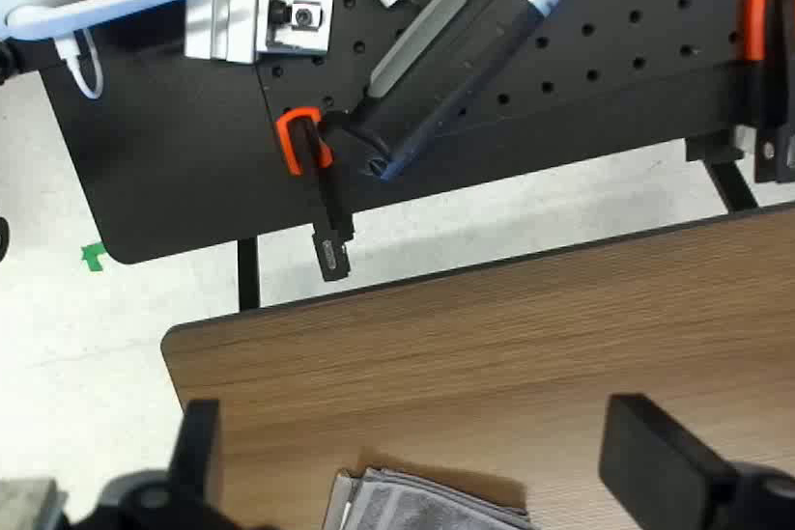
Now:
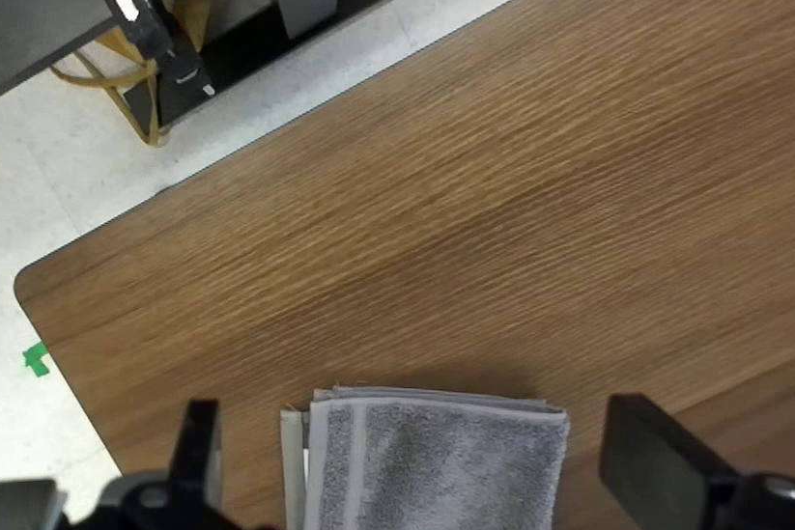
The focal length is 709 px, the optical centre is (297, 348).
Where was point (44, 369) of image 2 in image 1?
[99, 267]
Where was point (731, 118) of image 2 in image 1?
[734, 369]
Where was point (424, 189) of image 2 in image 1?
[492, 357]
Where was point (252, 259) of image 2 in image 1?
[348, 369]
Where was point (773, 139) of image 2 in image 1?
[757, 390]
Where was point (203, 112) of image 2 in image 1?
hidden
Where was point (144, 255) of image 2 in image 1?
[267, 346]
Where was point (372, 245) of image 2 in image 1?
[441, 383]
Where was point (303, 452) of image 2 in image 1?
[346, 504]
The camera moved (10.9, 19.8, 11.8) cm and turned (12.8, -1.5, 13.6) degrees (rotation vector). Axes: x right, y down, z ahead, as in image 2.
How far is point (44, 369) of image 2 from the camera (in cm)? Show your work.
Match in image 1: (99, 267)
Lens distortion: small
With the camera's turn undone = (99, 267) rotated by (-12.8, 1.5, -13.6) degrees = (123, 471)
Shift in y = 471 - 369 = 102 px
Pixels from centre = 471 - 348 = 123 px
Depth = (focal length * move down - pixels from centre * move ahead) / shift = (709 * 19.8 - 123 * 11.8) / 102 = (14038.2 - 1451.4) / 102 = 12586.8 / 102 = 123.4 cm
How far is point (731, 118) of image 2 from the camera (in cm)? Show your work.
Match in image 1: (734, 369)
Lens distortion: small
With the camera's turn undone = (734, 369) rotated by (-12.8, 1.5, -13.6) degrees = (778, 420)
Shift in y = 420 - 118 = 302 px
Pixels from centre = 420 - 348 = 72 px
Depth = (focal length * move down - pixels from centre * move ahead) / shift = (709 * 19.8 - 72 * 11.8) / 302 = (14038.2 - 849.6) / 302 = 13188.6 / 302 = 43.7 cm
